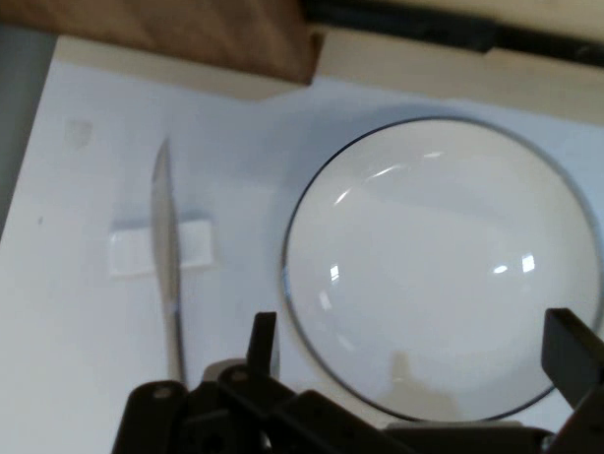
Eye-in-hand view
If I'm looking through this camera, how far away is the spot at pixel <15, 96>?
Roughly 45.8 cm
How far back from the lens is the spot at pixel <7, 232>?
Roughly 43.4 cm
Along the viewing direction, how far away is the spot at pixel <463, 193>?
Roughly 38.3 cm
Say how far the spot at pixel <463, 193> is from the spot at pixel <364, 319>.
Roughly 10.3 cm
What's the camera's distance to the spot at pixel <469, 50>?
Roughly 34.3 cm
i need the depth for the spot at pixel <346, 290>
Roughly 38.5 cm
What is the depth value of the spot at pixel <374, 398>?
Roughly 36.3 cm
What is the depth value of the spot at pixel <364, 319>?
Roughly 38.0 cm
